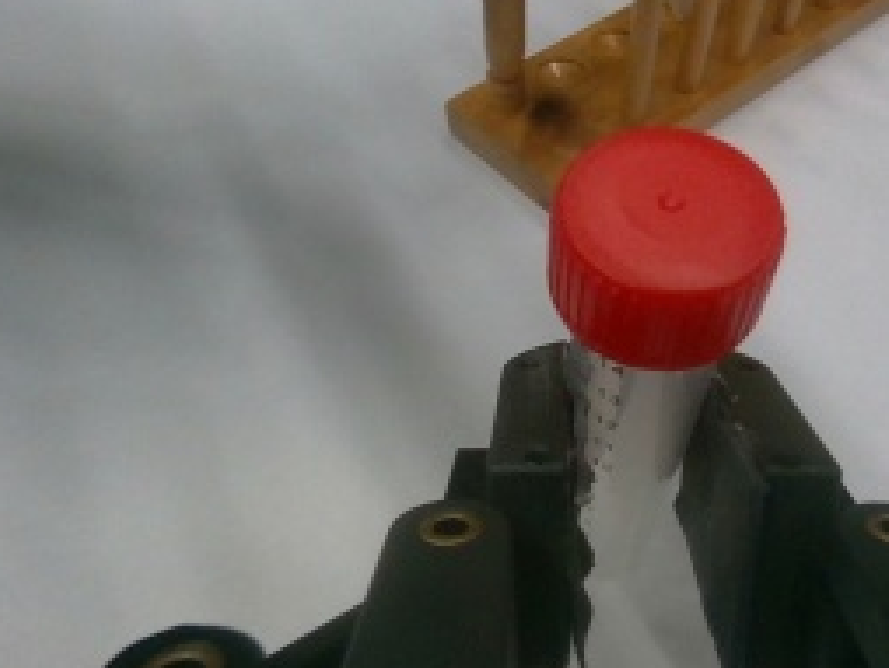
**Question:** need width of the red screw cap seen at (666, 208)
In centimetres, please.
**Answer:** 1.6 cm wide.

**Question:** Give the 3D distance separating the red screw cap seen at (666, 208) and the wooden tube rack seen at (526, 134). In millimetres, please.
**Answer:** Just about 239 mm.

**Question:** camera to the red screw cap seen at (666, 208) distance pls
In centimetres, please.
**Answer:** About 5.3 cm from the camera.

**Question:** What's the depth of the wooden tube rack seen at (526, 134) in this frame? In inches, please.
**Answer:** Estimated at 11.0 in.

